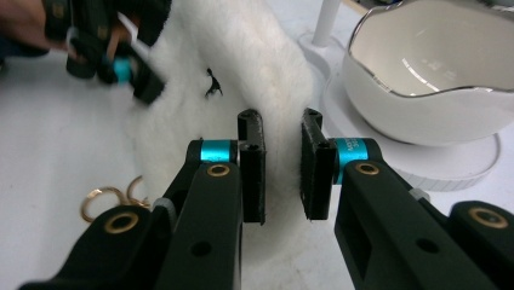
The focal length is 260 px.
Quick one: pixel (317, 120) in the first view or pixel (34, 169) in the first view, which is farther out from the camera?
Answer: pixel (34, 169) in the first view
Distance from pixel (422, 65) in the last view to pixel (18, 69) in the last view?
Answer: 16.0 in
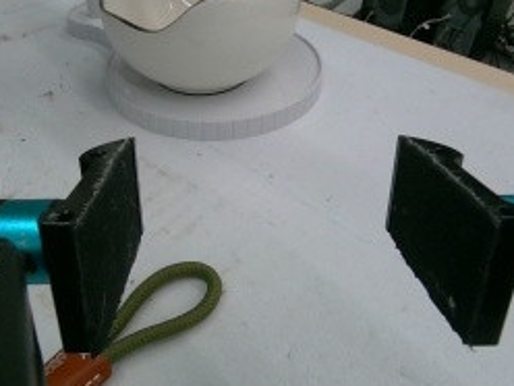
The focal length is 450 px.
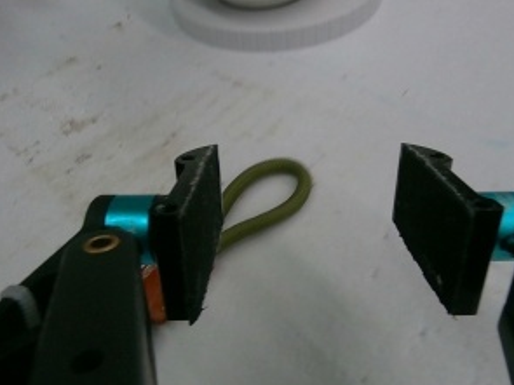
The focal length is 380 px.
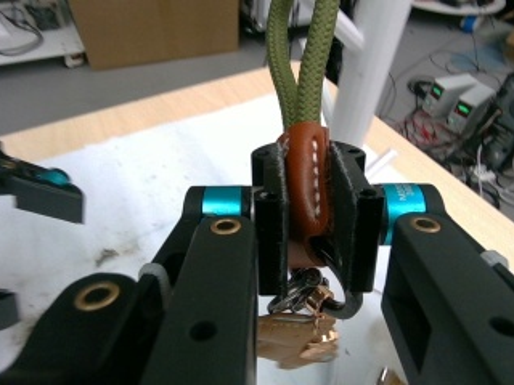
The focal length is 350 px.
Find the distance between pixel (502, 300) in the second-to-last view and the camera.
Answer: 5.4 in
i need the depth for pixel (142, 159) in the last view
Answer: 14.1 in
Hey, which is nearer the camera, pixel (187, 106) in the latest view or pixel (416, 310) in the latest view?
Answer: pixel (416, 310) in the latest view
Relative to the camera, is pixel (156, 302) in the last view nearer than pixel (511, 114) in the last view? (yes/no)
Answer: yes
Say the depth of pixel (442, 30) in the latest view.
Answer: 84.4 in
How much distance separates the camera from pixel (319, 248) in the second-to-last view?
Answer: 6.4 in
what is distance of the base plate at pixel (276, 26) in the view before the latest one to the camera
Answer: 9.9 in
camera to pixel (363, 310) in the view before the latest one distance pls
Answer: 5.6 in
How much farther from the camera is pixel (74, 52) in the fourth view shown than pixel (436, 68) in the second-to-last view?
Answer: 53.5 in
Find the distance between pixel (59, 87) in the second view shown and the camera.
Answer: 13.5 in
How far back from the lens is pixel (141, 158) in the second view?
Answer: 11.2 in
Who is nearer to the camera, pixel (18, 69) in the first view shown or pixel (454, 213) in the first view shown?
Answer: pixel (454, 213) in the first view shown
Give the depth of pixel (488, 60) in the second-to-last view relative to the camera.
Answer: 8.9 in
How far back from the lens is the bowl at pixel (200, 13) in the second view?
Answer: 9.8 in
